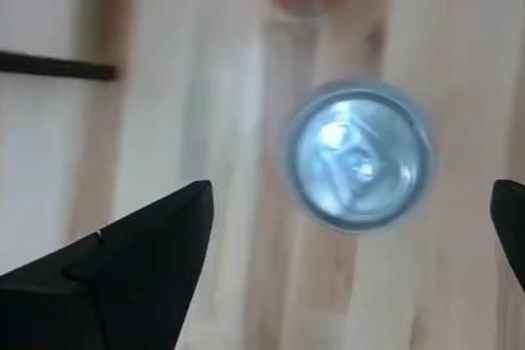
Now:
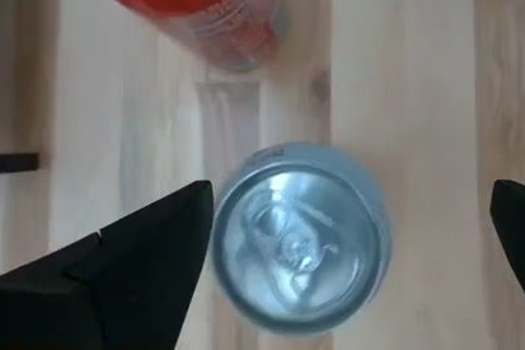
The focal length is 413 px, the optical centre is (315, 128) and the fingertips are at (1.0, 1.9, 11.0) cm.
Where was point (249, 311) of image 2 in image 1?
[310, 205]
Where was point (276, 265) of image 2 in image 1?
[337, 175]
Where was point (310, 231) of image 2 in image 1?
[372, 149]
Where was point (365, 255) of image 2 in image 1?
[413, 174]
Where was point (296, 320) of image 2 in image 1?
[346, 218]
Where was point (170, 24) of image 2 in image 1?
out of view
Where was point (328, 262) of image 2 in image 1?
[382, 176]
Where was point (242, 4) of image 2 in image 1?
out of view
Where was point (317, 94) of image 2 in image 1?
[371, 44]
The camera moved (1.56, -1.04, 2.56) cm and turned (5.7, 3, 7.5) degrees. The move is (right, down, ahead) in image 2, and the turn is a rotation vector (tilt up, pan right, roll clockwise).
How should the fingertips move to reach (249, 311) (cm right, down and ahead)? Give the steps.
Match in image 1: (310, 205)
Lens distortion: small
Without the rotation = (310, 205) rotated by (-5.7, -3, -7.5) degrees = (301, 250)
Disparity in y = 250 - 311 = -61 px
Pixels from centre = 250 - 128 = 122 px
Depth = (focal length * move down - pixels from centre * move ahead) / disparity = (413 * (-1.04) - 122 * 2.56) / (-61) = (-429.52 - 312.32) / (-61) = -741.84 / (-61) = 12.2 cm
Right of the camera = (x - centre x) * depth / focal length = (249 - 315) * 12.2 / 413 = -1.9 cm
Down from the camera = (y - centre y) * depth / focal length = (311 - 128) * 12.2 / 413 = 5.4 cm
From the fingertips = (right, down, depth) - fingertips = (-1.9, 5.4, 12.2) - (1.0, 1.9, 11.0) = (-2.9, 3.5, 1.2) cm
Would the fingertips close on that exact spot? no
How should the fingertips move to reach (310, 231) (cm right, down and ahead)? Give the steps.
Match in image 1: (372, 149)
Lens distortion: small
Without the rotation = (372, 149) rotated by (-5.7, -3, -7.5) degrees = (356, 184)
Disparity in y = 184 - 231 = -47 px
Pixels from centre = 184 - 128 = 56 px
Depth = (focal length * move down - pixels from centre * move ahead) / disparity = (413 * (-1.04) - 56 * 2.56) / (-47) = (-429.52 - 143.36) / (-47) = -572.88 / (-47) = 12.2 cm
Right of the camera = (x - centre x) * depth / focal length = (310 - 315) * 12.2 / 413 = -0.1 cm
Down from the camera = (y - centre y) * depth / focal length = (231 - 128) * 12.2 / 413 = 3.0 cm
From the fingertips = (right, down, depth) - fingertips = (-0.1, 3.0, 12.2) - (1.0, 1.9, 11.0) = (-1.1, 1.1, 1.2) cm
Would the fingertips close on that exact spot? maybe
